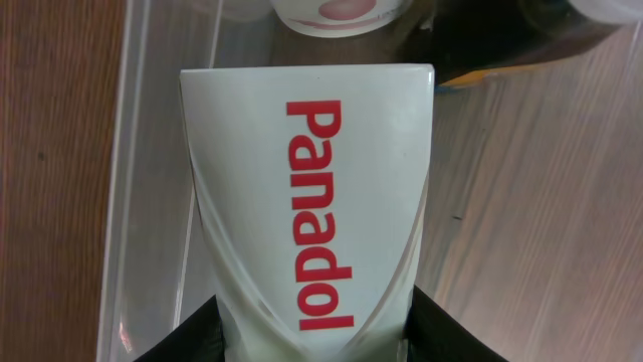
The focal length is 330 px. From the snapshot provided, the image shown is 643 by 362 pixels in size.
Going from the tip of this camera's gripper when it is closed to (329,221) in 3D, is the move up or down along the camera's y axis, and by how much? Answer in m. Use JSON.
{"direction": "up", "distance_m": 0.026}

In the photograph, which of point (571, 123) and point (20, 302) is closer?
point (571, 123)

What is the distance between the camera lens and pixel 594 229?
0.173 m

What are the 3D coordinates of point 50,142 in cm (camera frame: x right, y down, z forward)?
(-15.3, -2.2, 18.1)

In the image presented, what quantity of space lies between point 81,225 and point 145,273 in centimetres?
4.6

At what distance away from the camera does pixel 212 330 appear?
0.225 ft

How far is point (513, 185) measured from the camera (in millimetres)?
171

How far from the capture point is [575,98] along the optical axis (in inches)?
6.37

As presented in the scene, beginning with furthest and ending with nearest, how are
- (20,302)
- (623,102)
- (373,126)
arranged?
(20,302) > (623,102) > (373,126)

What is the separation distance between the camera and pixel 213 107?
0.062 meters

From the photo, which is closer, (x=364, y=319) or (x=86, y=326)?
(x=364, y=319)

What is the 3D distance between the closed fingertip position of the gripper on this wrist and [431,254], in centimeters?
10.4

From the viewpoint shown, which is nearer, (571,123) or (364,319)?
(364,319)

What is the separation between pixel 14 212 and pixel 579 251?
321mm

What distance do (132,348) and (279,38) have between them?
0.204 m

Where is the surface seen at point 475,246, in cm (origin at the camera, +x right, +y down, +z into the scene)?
(8.3, 3.6, 17.8)

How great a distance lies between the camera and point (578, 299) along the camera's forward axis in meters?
0.180

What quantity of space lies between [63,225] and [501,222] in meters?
0.249

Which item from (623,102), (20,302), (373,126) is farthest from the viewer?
(20,302)

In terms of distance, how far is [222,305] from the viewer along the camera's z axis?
73 millimetres

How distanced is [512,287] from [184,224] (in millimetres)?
188

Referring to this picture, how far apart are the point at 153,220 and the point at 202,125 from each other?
14.7 cm

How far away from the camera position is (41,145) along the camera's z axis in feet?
0.595

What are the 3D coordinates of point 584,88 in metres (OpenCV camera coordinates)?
(0.130, -0.046, 0.161)

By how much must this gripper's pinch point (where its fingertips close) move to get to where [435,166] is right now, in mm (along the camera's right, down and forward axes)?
(60, -42, 76)

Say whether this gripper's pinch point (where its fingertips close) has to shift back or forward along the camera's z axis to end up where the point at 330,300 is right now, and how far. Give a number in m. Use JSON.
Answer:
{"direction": "back", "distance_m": 0.027}

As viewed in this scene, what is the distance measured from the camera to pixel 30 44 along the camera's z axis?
172 millimetres
